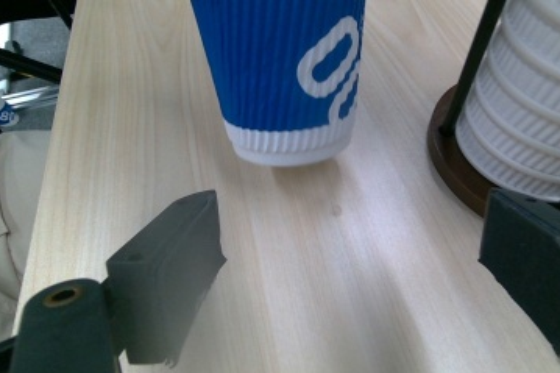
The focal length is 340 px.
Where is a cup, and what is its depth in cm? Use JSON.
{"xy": [283, 44], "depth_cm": 10.9}
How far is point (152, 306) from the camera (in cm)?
6.1
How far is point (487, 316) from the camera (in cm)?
14.0
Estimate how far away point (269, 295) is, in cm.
14.8
